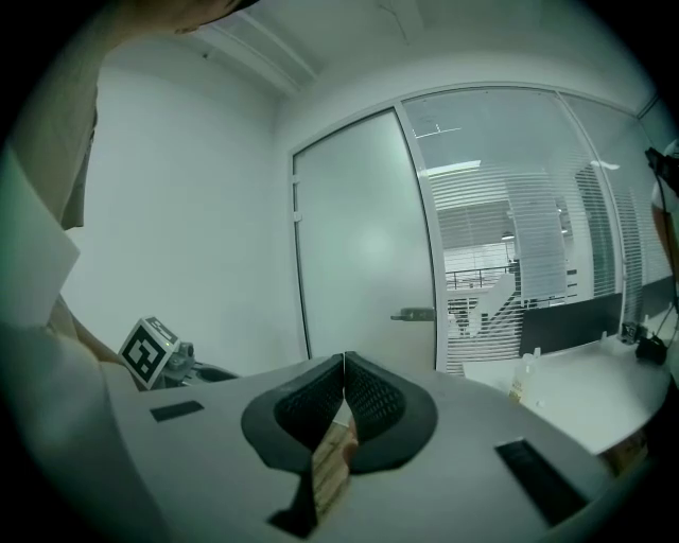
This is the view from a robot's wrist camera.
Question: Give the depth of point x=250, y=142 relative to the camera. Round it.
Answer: Looks like 106 cm.

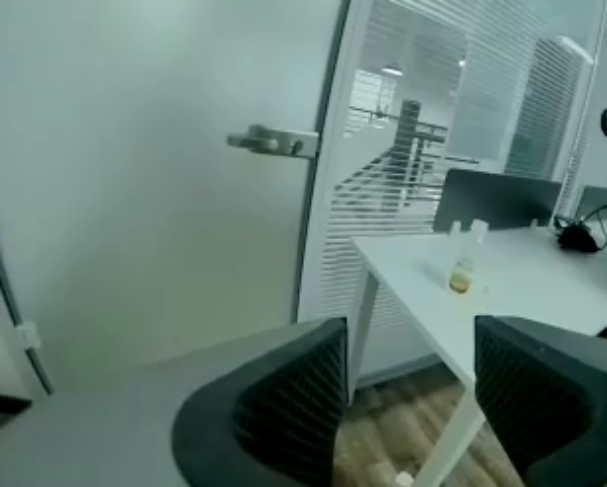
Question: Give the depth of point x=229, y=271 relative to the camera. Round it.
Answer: Looks like 89 cm.

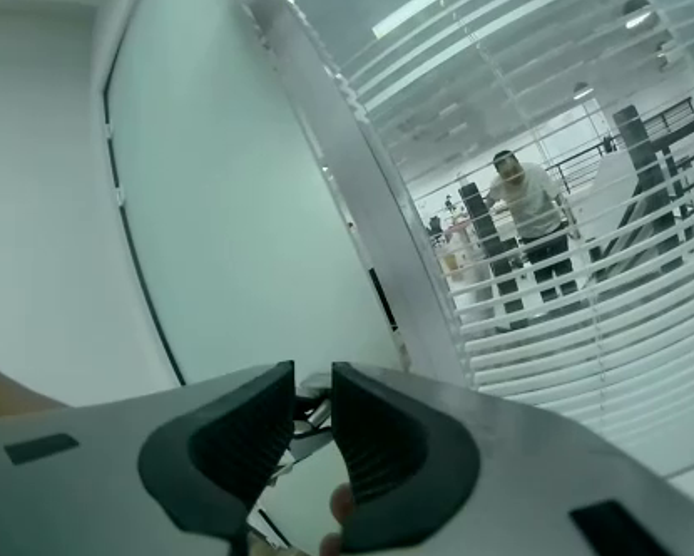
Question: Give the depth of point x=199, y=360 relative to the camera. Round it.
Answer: Looks like 67 cm.

